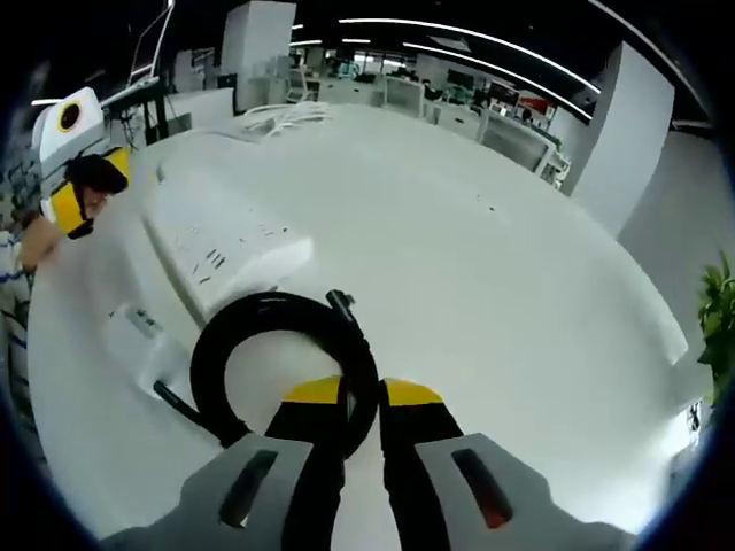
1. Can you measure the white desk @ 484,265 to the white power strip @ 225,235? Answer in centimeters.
Roughly 24.8cm.
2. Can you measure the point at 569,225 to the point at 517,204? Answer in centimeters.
Roughly 19.5cm.
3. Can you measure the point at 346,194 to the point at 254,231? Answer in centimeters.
Roughly 14.6cm.
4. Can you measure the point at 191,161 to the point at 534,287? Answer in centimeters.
Roughly 54.2cm.
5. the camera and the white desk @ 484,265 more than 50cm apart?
nope
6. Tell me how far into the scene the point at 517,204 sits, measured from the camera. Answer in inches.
The depth is 15.2in.
